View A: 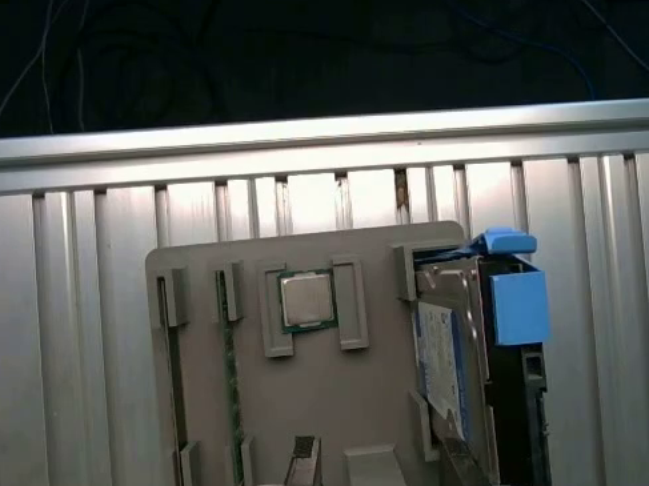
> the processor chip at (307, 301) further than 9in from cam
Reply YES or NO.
YES
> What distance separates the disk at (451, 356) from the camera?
9.5in
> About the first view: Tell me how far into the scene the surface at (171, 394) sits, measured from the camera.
12.8in
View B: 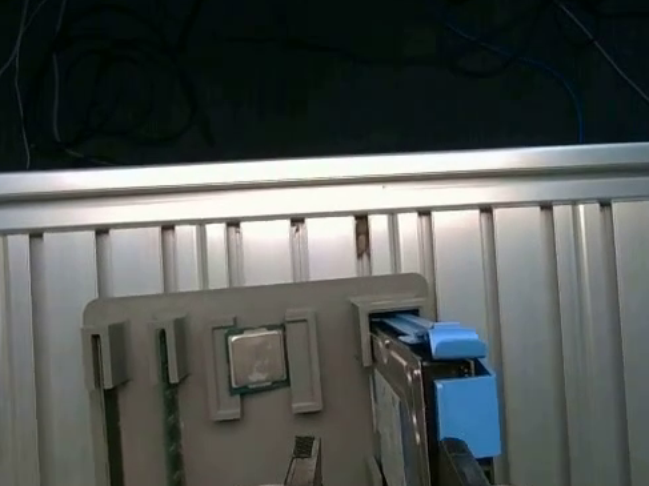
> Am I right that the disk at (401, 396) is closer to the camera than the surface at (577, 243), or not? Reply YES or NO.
YES
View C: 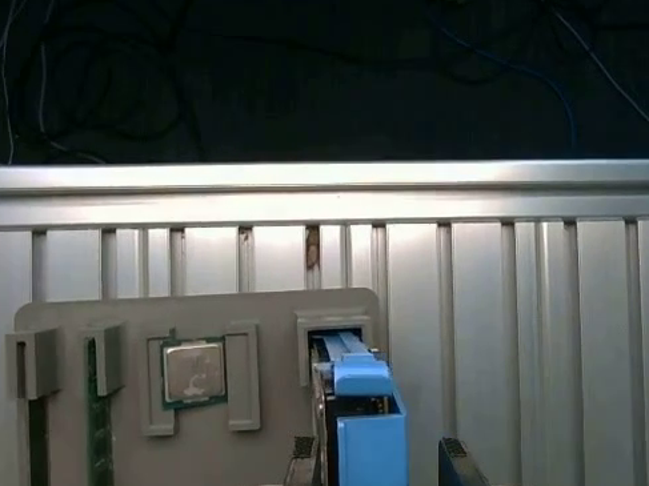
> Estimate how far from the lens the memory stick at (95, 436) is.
11.0in
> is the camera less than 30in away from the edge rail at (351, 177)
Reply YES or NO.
YES
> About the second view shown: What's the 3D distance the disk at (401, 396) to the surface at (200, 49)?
44.9in
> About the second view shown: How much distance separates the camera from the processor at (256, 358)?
12.1in
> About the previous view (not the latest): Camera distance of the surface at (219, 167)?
13.1in
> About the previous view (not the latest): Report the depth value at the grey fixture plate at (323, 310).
12.6in
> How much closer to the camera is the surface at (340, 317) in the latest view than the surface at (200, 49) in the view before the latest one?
35.4in
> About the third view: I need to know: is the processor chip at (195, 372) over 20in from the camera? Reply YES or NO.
NO
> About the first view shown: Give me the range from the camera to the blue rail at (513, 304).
7.4in
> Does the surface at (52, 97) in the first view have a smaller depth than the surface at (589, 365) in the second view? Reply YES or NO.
NO
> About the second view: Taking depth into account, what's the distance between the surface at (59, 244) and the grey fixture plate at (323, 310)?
6.6in
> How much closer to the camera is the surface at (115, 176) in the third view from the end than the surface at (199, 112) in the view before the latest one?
32.6in
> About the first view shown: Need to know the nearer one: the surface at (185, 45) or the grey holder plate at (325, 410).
the grey holder plate at (325, 410)
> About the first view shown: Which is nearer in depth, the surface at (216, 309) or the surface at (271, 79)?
the surface at (216, 309)
